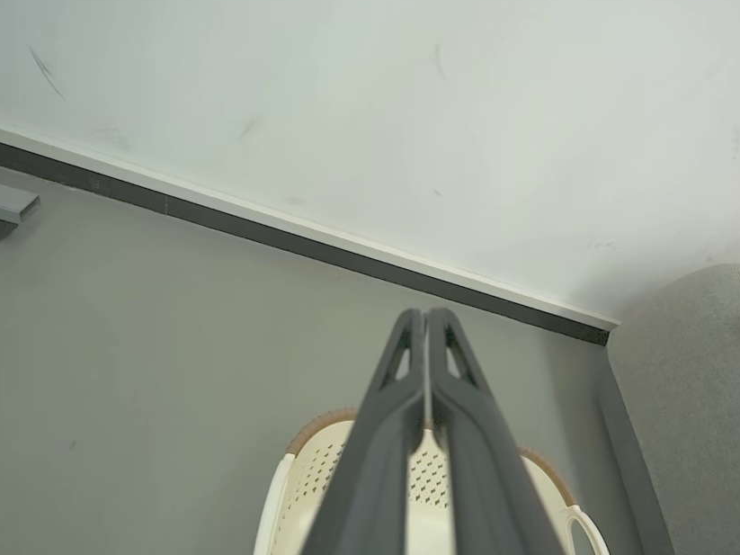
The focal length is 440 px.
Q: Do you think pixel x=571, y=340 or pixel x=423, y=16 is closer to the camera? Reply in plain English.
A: Pixel x=423, y=16.
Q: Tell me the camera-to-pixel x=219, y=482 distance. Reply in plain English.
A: It's roughly 0.487 metres from the lens.
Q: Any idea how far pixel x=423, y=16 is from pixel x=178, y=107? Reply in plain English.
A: Looks like 0.348 metres.
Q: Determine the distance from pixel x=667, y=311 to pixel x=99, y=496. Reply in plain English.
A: They're about 0.719 metres apart.
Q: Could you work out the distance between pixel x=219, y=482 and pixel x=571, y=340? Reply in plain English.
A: Best guess: 0.669 metres.
